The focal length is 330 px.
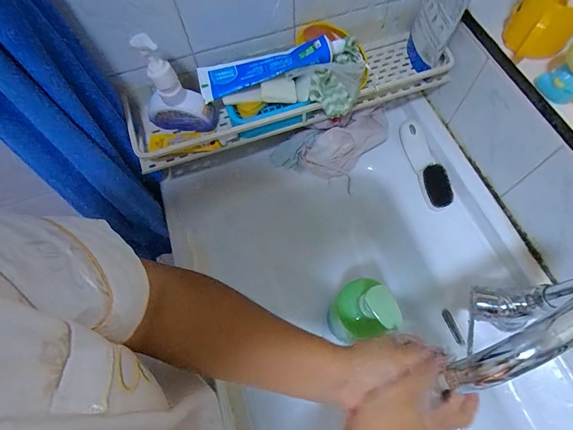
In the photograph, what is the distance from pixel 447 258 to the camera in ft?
1.718

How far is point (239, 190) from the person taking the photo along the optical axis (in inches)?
22.58

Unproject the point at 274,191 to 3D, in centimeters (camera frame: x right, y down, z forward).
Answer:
(-2.0, -4.1, 57.1)

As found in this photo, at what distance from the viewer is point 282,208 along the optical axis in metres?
0.579

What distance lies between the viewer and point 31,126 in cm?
37.7

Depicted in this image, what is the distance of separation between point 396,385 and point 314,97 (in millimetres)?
359

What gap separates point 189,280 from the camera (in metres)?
0.321

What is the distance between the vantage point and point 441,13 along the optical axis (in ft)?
1.460

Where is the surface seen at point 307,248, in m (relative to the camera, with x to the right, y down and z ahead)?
(0.039, 0.062, 0.605)

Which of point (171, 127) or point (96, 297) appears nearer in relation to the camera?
point (96, 297)

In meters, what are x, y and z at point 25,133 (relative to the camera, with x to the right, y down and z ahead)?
(-0.306, -0.096, 0.388)

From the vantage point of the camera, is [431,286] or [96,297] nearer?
[96,297]

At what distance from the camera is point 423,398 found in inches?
11.50

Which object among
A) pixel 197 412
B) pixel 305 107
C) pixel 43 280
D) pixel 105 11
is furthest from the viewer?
pixel 305 107

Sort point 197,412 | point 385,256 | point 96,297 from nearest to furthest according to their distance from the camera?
point 96,297
point 197,412
point 385,256

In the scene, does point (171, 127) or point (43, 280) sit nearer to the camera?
point (43, 280)

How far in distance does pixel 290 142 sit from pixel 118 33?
280mm

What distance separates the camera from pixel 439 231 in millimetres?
530

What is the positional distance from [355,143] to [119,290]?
0.402 m

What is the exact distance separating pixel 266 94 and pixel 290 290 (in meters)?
0.341

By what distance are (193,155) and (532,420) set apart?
1.951 feet

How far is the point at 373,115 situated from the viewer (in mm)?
553

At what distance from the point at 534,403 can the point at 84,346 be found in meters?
0.550
